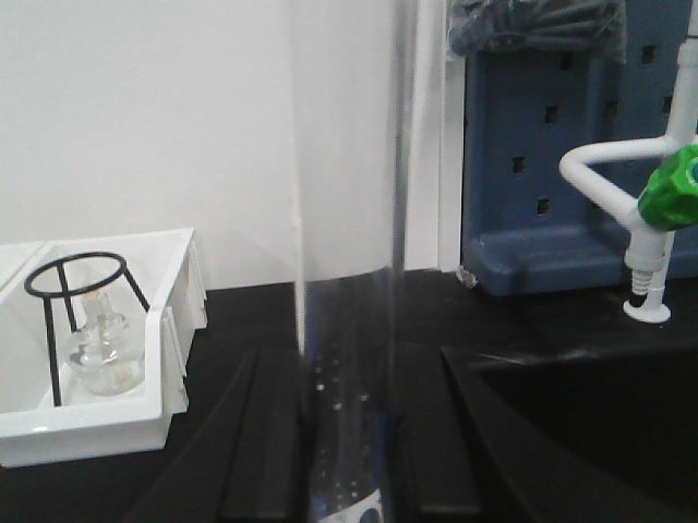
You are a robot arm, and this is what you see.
Query: Which of pixel x=20, y=291 and pixel x=445, y=329 is at the greater distance from the camera?
A) pixel x=445, y=329
B) pixel x=20, y=291
Result: A) pixel x=445, y=329
Query: Which lies at the greater depth: pixel x=86, y=337 or pixel x=508, y=161?
A) pixel x=508, y=161
B) pixel x=86, y=337
Result: A) pixel x=508, y=161
Query: If I'm looking through this camera, how far away is pixel x=598, y=242?
A) 37.2 cm
B) 187.0 cm
C) 63.8 cm
D) 109.2 cm
Result: C) 63.8 cm
